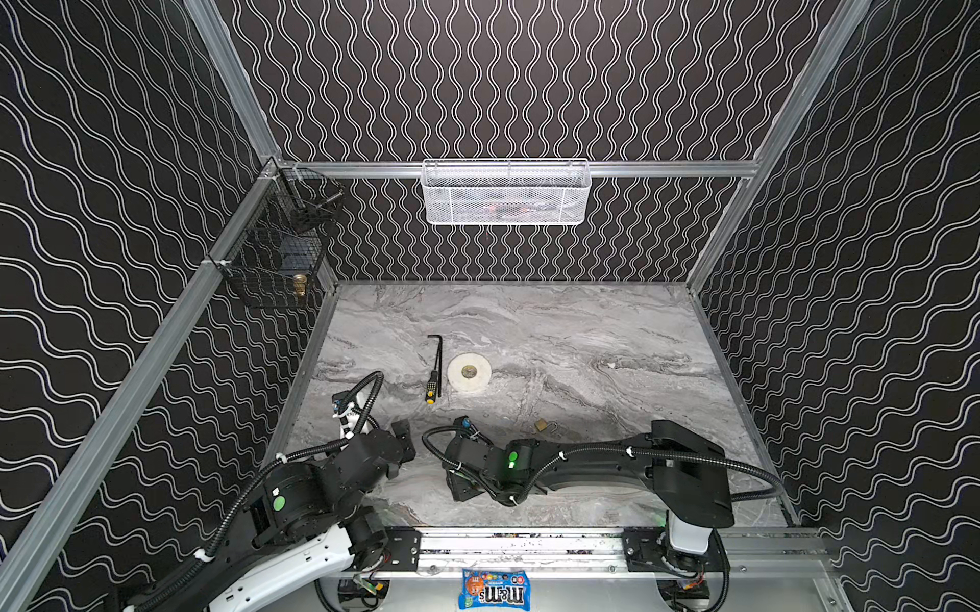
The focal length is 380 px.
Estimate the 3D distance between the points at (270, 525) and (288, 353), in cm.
67.8
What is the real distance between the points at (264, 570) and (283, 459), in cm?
20.9
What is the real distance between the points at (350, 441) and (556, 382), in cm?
61.7
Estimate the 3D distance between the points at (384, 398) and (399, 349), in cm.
15.1
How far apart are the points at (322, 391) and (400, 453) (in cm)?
55.7
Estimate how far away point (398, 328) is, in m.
1.113
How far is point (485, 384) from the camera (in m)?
0.993
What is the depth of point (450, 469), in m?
0.603
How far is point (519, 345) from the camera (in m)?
1.074
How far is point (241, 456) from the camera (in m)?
0.834
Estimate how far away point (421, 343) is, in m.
1.078
